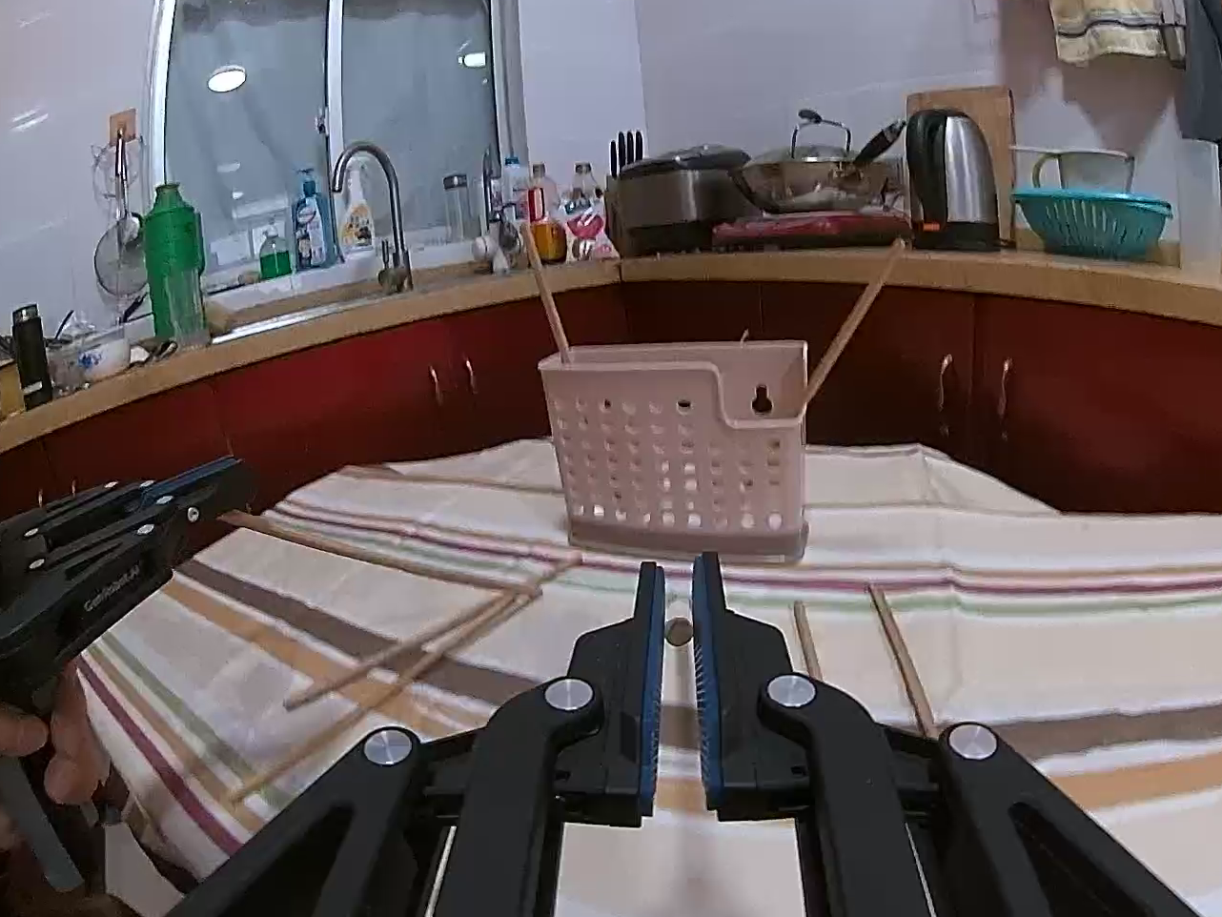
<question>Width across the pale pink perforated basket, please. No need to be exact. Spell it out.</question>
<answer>eighteen centimetres</answer>
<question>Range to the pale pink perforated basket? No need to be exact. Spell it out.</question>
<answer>thirty-nine centimetres</answer>
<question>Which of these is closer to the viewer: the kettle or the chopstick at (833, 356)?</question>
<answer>the chopstick</answer>
